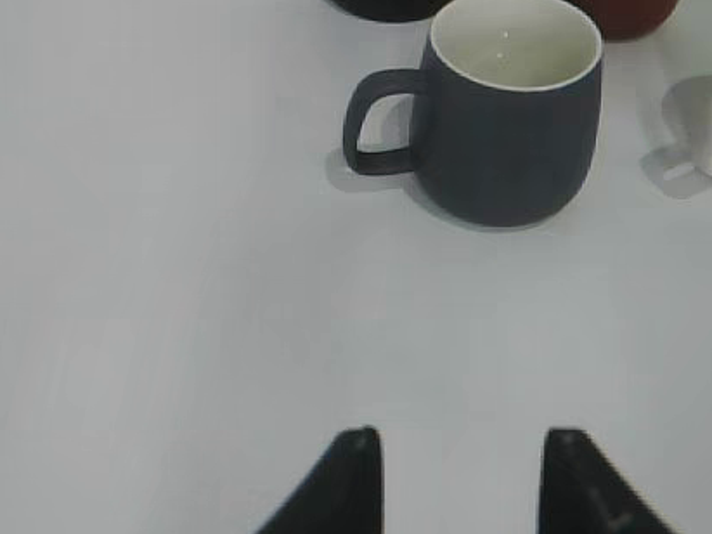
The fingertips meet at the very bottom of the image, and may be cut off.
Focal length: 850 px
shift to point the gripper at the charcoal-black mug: Right: 2.2 cm, up: 1.1 cm
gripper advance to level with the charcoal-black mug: 25.3 cm
